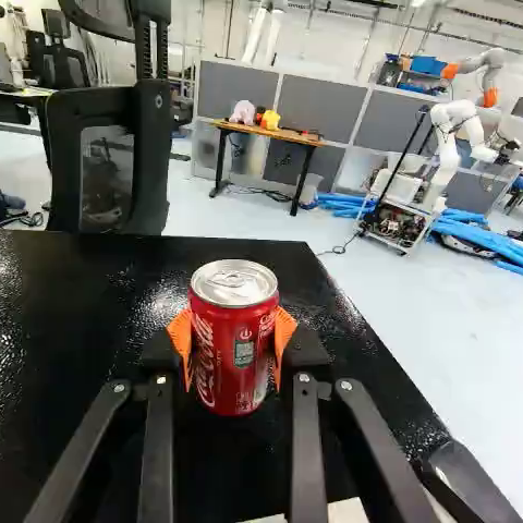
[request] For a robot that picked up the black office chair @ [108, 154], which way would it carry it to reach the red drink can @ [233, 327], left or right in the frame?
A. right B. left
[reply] A. right
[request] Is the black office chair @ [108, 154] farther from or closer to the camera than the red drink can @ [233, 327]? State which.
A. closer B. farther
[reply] B. farther
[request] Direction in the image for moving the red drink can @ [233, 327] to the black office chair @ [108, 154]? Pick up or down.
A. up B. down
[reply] A. up
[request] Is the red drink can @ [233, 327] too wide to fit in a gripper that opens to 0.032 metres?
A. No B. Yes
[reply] B. Yes
